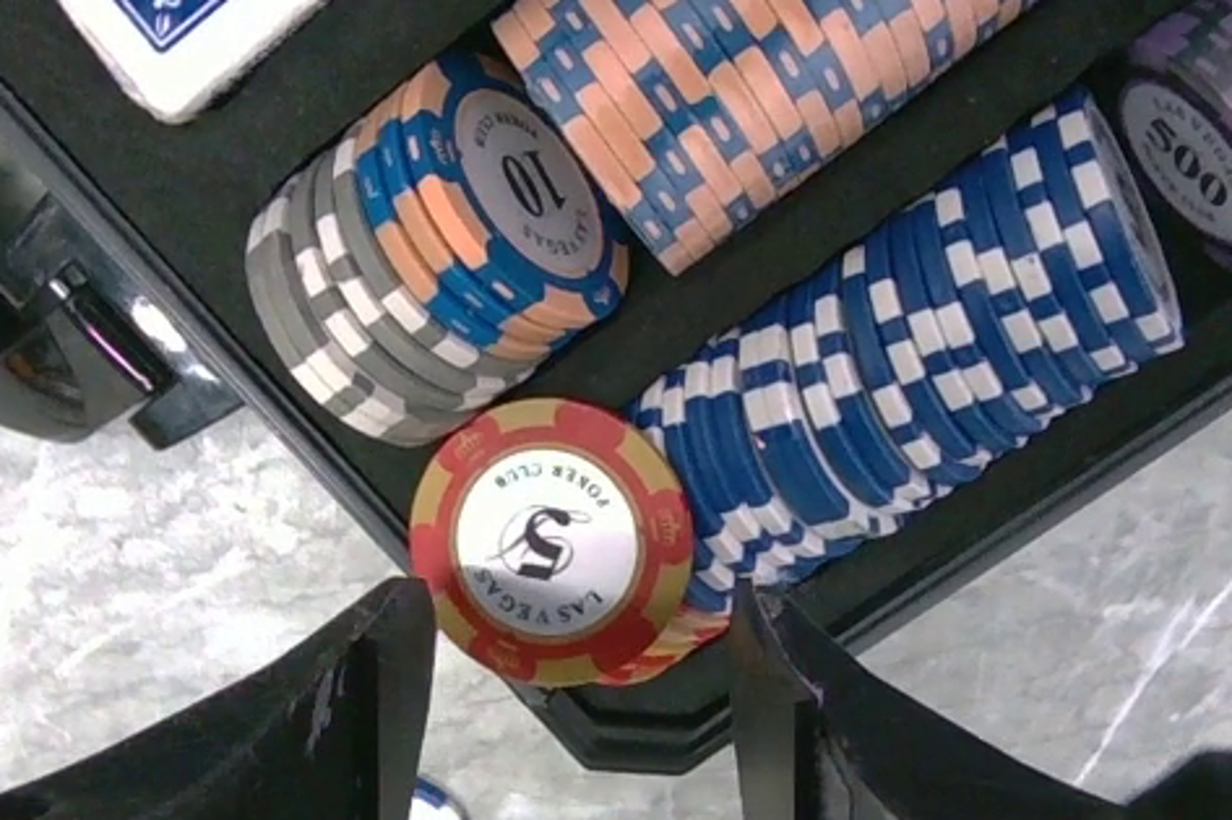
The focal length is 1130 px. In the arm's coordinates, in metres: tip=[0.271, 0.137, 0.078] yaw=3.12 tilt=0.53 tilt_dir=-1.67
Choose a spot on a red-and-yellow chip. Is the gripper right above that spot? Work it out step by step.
Red-and-yellow chip: pixel (556, 542)
Going straight down, the gripper lands at: (581, 588)
Error right in the image ≈ -0.003 m
Error up in the image ≈ 0.006 m
Image right, in the arm's axes = (cos(yaw), sin(yaw)) = (cos(3.12), sin(3.12)) = (-1.000, 0.022)
Image up, in the arm's axes = (-sin(yaw), cos(yaw)) = (-0.022, -1.000)
Move = error right * image right + error up * image up = -0.003 * (-1.000, 0.022) + 0.006 * (-0.022, -1.000) = (0.003, -0.006) m
Target = tip + move = (0.271, 0.137) + (0.003, -0.006) = (0.274, 0.131) m
Length of the move = sqrt(0.003^2 + (-0.006)^2) = 0.007 m
Lined up (within 0.02 m)? 0.007 < 0.02, so yes
